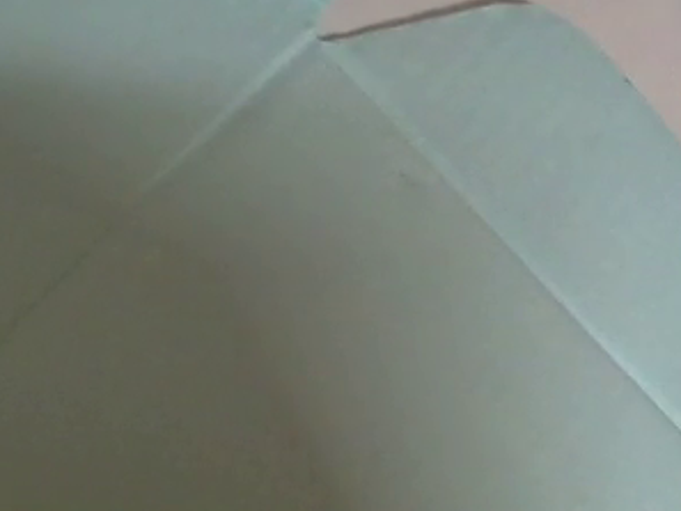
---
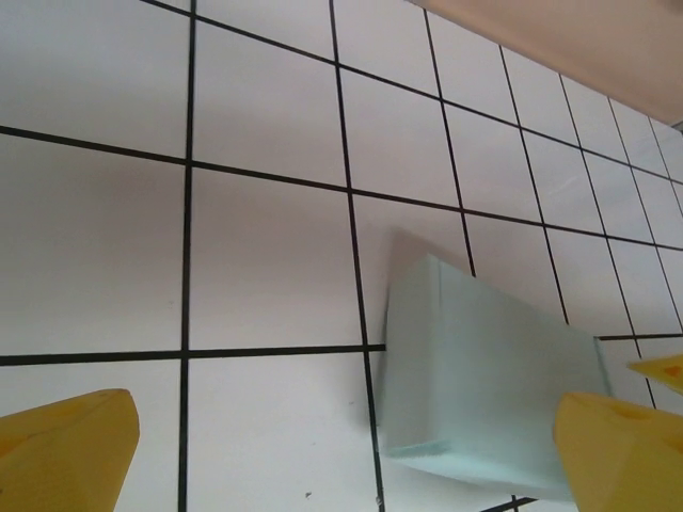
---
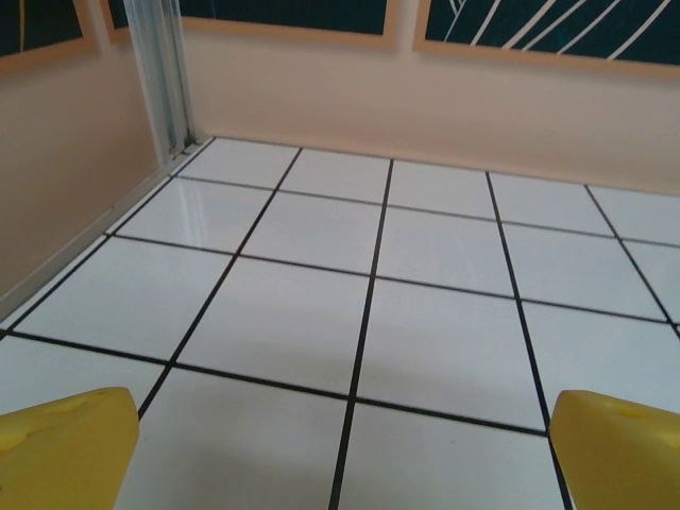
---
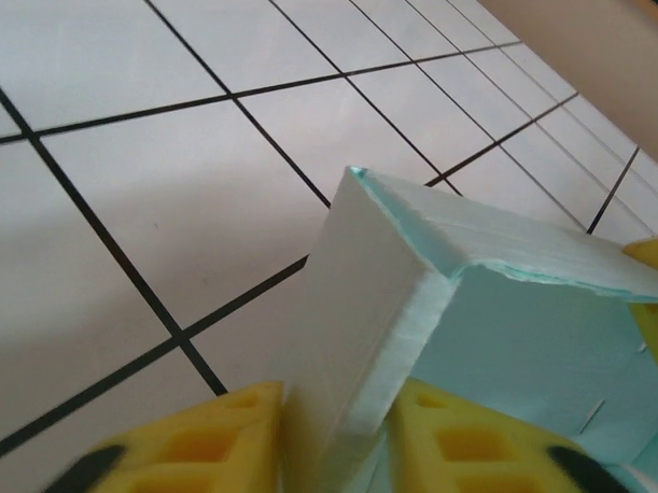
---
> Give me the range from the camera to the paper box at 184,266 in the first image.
roughly 10.9 cm
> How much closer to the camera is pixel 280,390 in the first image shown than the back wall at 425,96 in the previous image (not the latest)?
33.4 cm
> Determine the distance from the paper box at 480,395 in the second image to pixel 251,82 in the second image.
roughly 22.2 cm
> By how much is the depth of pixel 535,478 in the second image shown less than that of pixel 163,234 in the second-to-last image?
11.6 cm
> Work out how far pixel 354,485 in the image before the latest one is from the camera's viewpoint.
roughly 18.2 cm
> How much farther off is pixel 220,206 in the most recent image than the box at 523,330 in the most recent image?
roughly 3.4 cm
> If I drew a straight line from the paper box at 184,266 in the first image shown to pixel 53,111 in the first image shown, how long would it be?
roughly 2.3 cm
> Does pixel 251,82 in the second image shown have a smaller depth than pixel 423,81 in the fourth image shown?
yes
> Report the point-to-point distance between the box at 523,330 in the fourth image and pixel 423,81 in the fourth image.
roughly 26.2 cm
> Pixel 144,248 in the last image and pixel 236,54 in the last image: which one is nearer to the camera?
pixel 144,248 in the last image
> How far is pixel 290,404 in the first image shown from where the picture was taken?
roughly 11.1 cm
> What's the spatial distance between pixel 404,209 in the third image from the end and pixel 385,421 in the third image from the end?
roughly 14.0 cm
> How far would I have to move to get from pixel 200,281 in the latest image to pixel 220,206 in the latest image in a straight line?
roughly 3.9 cm
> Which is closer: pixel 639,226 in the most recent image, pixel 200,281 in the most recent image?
pixel 200,281 in the most recent image
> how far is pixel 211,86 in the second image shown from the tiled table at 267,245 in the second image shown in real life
roughly 10.0 cm
